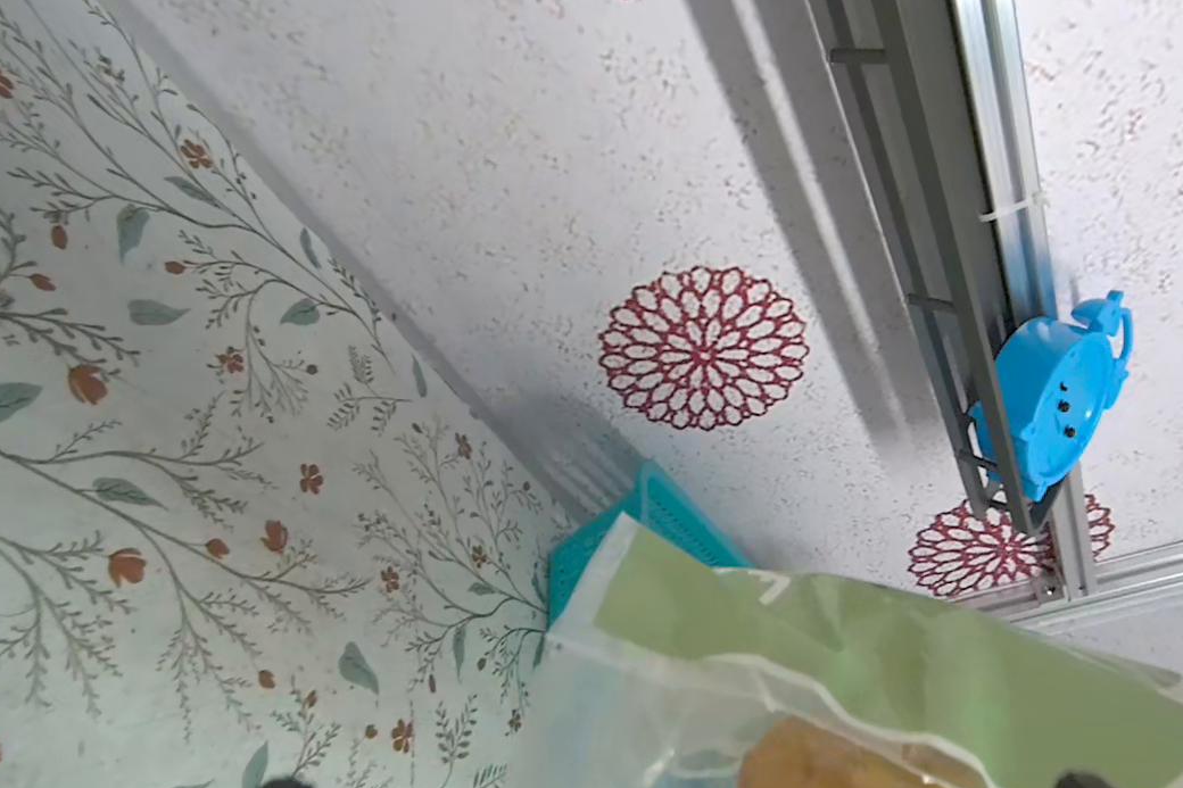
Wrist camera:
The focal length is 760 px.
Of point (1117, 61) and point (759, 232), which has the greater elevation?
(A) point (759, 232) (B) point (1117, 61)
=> (B)
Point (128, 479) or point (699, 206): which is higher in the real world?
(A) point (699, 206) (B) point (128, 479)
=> (A)
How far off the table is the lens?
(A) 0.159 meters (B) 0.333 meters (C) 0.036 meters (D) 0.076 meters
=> (B)
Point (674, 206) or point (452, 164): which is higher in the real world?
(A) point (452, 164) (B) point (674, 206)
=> (B)
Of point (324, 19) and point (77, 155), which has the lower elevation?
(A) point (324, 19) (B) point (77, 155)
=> (B)
